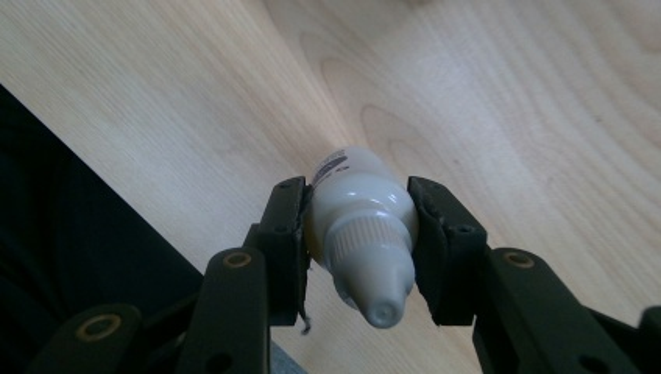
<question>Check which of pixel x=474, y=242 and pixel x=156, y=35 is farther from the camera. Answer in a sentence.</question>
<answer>Of pixel x=474, y=242 and pixel x=156, y=35, the more remote from the camera is pixel x=156, y=35.</answer>
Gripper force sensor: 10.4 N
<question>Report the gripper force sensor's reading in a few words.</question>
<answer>10.4 N</answer>
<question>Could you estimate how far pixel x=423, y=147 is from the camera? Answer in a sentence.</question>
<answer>Seen from the camera, pixel x=423, y=147 lies at a depth of 170 millimeters.</answer>
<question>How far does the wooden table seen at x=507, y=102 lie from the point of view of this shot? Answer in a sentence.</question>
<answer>The camera is separated from the wooden table seen at x=507, y=102 by 164 millimeters.</answer>
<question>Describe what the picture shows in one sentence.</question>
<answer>A black two-fingered gripper holds a small whitish bottle with a tapered cap over a light wood-grain surface.</answer>
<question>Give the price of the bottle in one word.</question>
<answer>Unknown</answer>
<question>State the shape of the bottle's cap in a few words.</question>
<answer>Tapered, like a blunt cone</answer>
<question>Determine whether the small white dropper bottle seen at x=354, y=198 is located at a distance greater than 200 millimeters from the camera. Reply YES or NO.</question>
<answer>NO.</answer>
